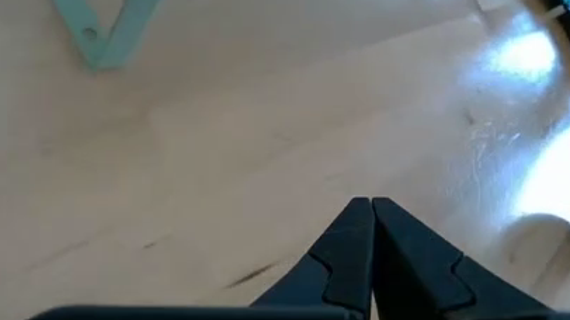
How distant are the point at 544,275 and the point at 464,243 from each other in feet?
0.351

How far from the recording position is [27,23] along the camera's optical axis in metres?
0.219

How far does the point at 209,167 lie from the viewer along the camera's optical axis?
24.6 cm

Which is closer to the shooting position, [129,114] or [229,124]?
[129,114]

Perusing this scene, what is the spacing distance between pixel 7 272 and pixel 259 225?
11.4 centimetres

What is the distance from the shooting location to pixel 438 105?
0.371m

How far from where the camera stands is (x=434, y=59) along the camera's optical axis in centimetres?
38.7

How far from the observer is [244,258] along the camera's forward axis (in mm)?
241

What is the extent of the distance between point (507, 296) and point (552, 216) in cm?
42.5

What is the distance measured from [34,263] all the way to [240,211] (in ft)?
0.313

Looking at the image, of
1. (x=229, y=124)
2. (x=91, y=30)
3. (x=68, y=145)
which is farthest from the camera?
(x=229, y=124)

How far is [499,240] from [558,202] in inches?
4.78

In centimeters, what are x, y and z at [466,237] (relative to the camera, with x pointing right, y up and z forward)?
(14.0, -6.0, 34.0)

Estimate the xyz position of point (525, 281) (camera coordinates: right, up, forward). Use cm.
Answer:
(20.0, -10.1, 36.5)

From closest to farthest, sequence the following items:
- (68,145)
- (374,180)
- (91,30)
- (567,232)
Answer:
(68,145) < (91,30) < (374,180) < (567,232)

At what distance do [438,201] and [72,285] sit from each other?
0.246 meters

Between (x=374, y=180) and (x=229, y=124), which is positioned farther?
(x=374, y=180)

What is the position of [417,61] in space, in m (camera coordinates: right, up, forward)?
(0.113, 0.084, 0.374)

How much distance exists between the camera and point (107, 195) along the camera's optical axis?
21.5 centimetres

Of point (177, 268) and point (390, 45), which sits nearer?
point (177, 268)

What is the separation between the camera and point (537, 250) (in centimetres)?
38.7

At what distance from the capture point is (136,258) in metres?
0.214

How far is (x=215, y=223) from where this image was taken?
0.783 feet
